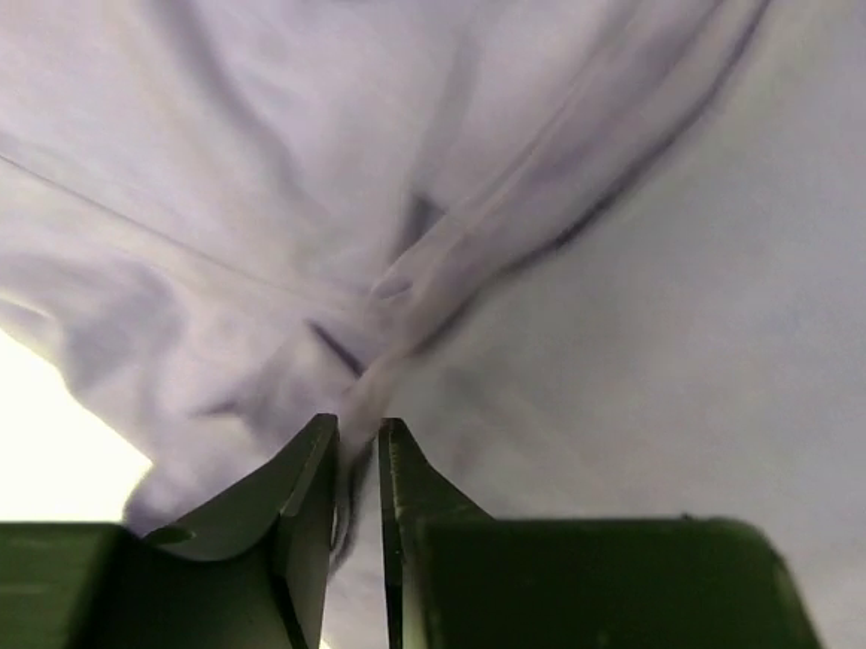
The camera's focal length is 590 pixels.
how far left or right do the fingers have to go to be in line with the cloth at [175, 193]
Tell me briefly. Best guess: 47 millimeters to the left.
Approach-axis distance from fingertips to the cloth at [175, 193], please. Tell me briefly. Estimated 47 millimeters.
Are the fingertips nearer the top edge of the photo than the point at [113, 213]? No.
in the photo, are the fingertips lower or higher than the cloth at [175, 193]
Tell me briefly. The fingertips are lower in the photo.
